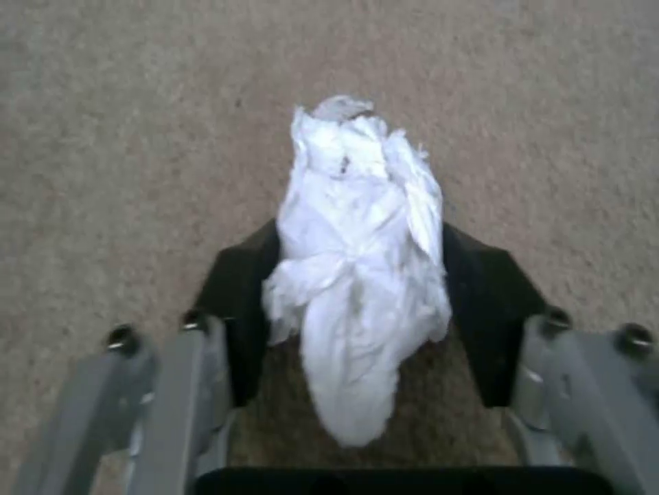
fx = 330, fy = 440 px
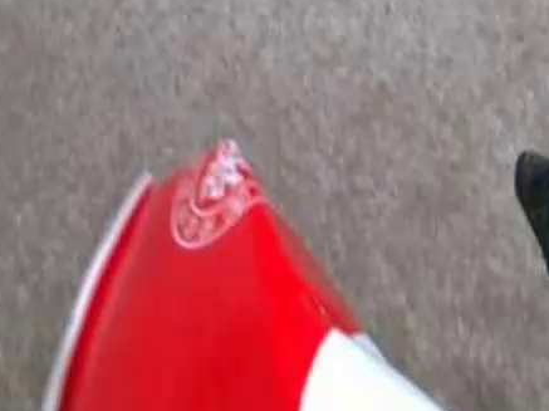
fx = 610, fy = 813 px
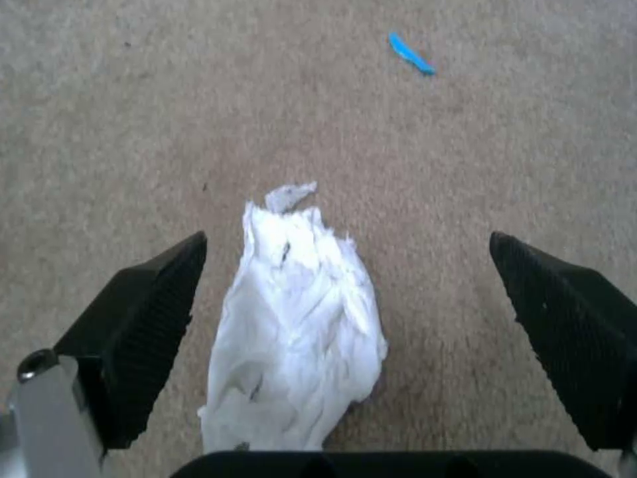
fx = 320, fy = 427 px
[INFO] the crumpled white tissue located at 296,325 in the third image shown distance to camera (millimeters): 136
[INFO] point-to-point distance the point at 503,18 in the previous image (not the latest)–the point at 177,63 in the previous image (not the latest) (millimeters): 126
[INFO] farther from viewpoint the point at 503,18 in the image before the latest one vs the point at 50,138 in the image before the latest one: point at 503,18 in the image before the latest one
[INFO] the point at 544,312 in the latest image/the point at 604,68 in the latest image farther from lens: point at 604,68 in the latest image
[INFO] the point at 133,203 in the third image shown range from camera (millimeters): 180
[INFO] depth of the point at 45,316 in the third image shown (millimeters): 153
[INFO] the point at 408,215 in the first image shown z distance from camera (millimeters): 114
